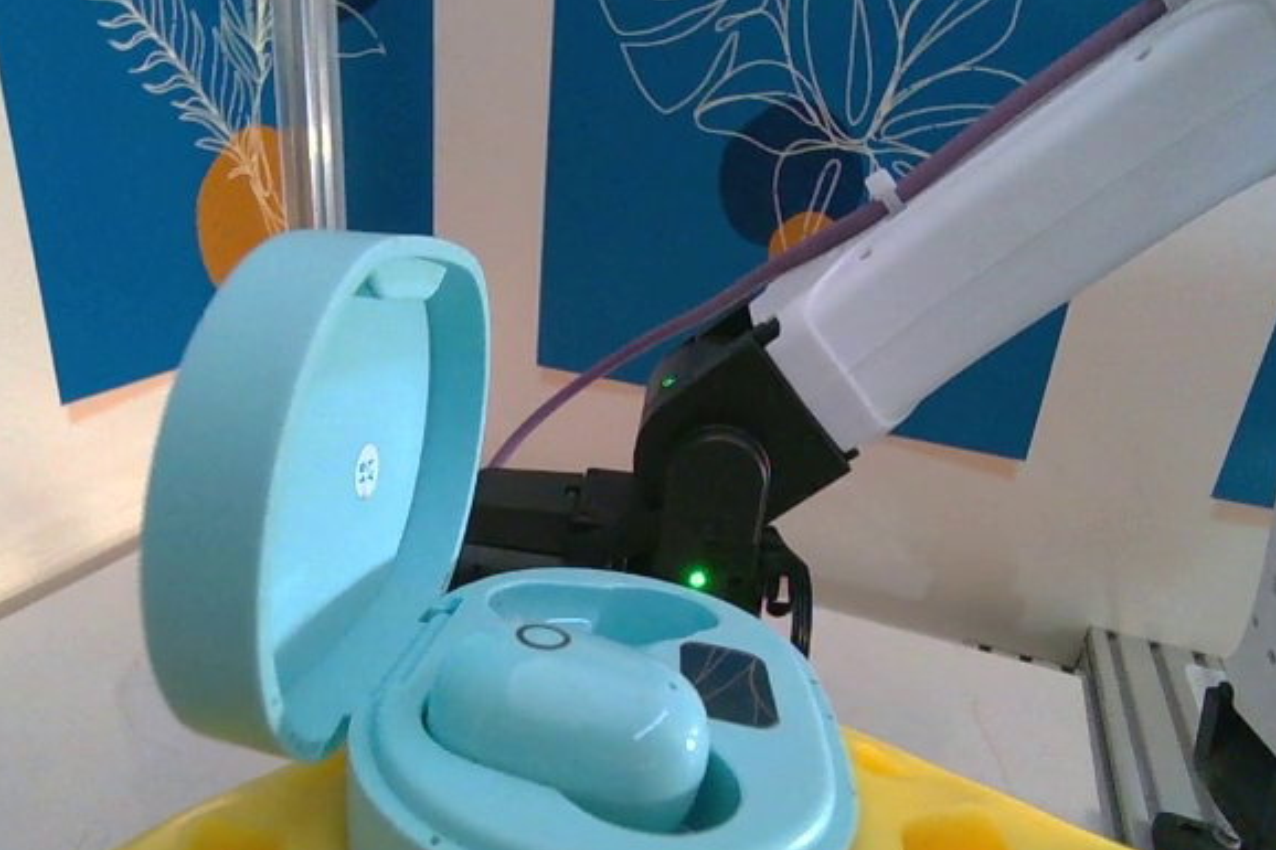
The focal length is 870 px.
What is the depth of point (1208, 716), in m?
0.384
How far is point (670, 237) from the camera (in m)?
0.715
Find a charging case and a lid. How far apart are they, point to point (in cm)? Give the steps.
Charging case: pixel (261, 491), depth ≈ 7.2 cm
Lid: pixel (254, 442), depth ≈ 7.3 cm
Gap in the image plane ≈ 0.4 cm
Depth gap = 7.3 - 7.2 = 0.1 cm
Straight-line distance = √(gap in the image plane² + depth gap²) = √(0.4² + 0.1²) = 0.4 cm
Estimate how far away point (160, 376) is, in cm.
71.6
